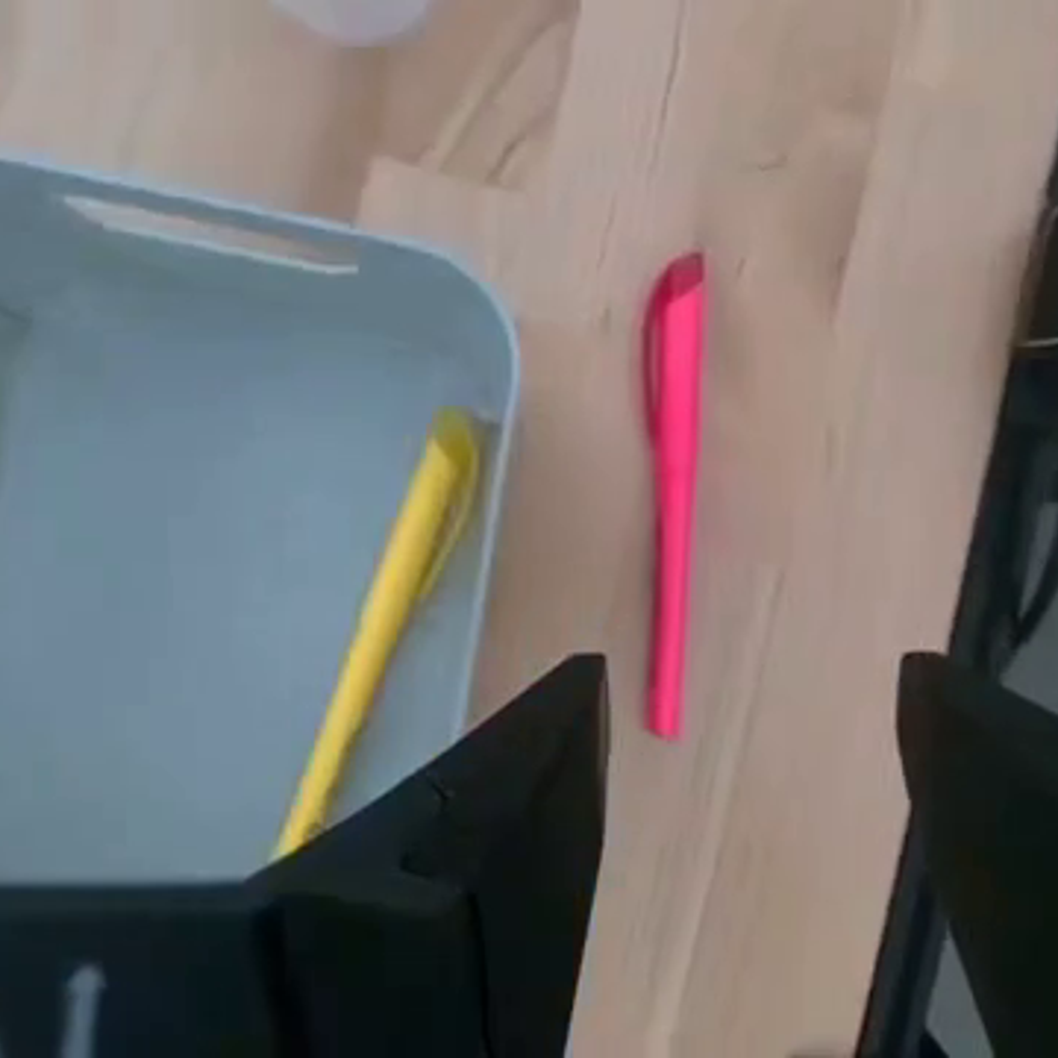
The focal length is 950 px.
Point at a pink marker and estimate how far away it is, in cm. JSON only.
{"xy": [668, 483], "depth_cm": 27.7}
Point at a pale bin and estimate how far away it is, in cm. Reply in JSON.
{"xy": [139, 559], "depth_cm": 25.5}
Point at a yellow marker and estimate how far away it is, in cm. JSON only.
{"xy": [389, 624], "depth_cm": 25.9}
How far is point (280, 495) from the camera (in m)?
0.26
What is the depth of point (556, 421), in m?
0.28
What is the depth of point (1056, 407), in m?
0.28
